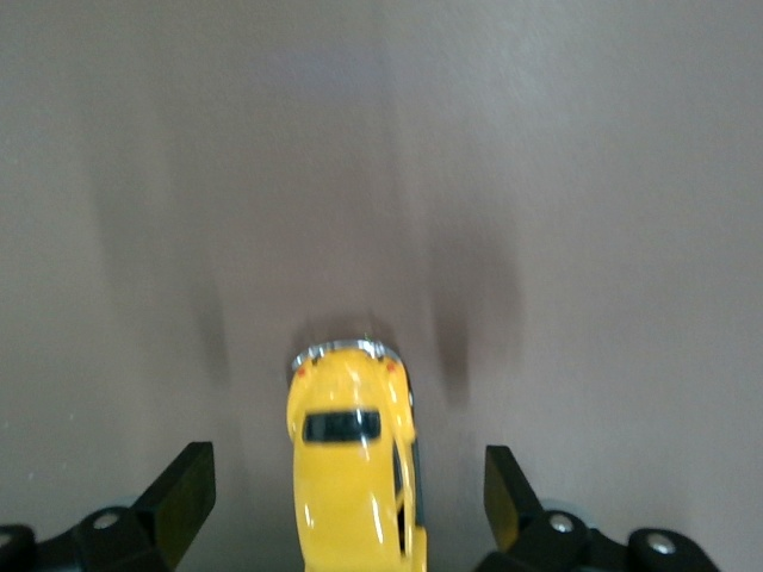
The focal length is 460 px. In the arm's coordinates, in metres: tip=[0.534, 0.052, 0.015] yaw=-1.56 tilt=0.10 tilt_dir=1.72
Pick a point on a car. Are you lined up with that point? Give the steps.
Car: at (354, 476)
Spot straight below the gripper: (354, 455)
Gap right in the picture ≈ 0.002 m
Gap up in the picture ≈ 0.003 m
Picture right, in the arm's axes = (cos(yaw), sin(yaw)) = (cos(-1.56), sin(-1.56)) = (0.011, -1.000)
Picture up, in the arm's axes = (-sin(yaw), cos(yaw)) = (1.000, 0.011)
Move = gap right · picture right + gap up · picture up = 0.002 · (0.011, -1.000) + 0.003 · (1.000, 0.011) = (0.003, -0.002) m
Target = tip + move = (0.534, 0.052) + (0.003, -0.002) = (0.537, 0.050) m
Distance to move = √(0.003² + (-0.002)²) = 0.004 m
Lined up (within 0.02 m)? 0.004 < 0.02, so yes
